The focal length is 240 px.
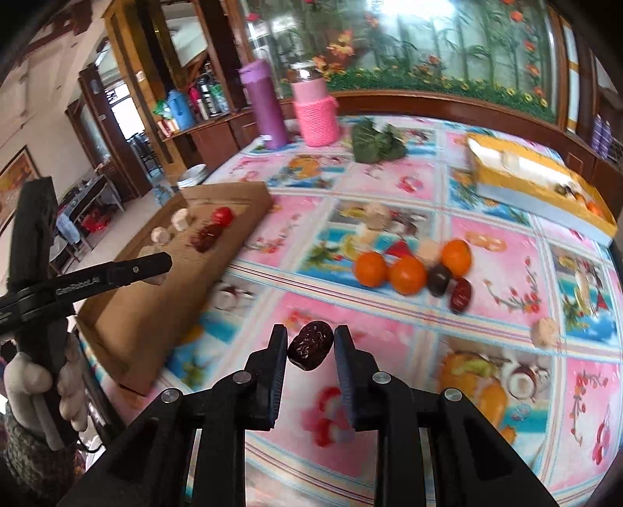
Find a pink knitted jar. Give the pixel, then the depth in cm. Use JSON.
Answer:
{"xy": [315, 113], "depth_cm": 39.2}

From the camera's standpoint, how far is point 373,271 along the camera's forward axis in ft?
0.639

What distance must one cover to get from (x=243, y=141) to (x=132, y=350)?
4.998ft

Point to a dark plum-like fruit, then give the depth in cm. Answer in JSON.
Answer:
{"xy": [438, 280], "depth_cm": 17.6}

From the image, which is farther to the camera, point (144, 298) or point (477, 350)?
point (144, 298)

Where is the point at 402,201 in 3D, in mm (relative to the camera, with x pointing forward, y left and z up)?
(277, -120, 85)

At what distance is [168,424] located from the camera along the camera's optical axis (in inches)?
1.84

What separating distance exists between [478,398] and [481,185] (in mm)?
258

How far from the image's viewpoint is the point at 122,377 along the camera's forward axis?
0.488 ft

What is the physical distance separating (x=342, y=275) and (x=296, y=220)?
4.23 inches

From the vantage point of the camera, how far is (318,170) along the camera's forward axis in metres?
0.377

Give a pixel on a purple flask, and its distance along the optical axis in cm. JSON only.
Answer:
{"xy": [265, 109], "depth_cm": 43.0}

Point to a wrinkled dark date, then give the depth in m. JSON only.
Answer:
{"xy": [310, 345], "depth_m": 0.111}

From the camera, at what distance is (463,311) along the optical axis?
0.533ft

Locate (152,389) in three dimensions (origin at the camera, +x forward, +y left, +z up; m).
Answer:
(0.178, 0.154, -0.120)

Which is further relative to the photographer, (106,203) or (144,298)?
(106,203)

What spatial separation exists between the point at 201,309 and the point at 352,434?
19.0 cm

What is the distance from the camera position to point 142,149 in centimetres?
313.6

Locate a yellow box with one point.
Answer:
(537, 187)

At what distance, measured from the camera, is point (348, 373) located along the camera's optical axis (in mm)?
79

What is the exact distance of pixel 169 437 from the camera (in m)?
0.043

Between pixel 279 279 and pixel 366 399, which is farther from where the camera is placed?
pixel 279 279
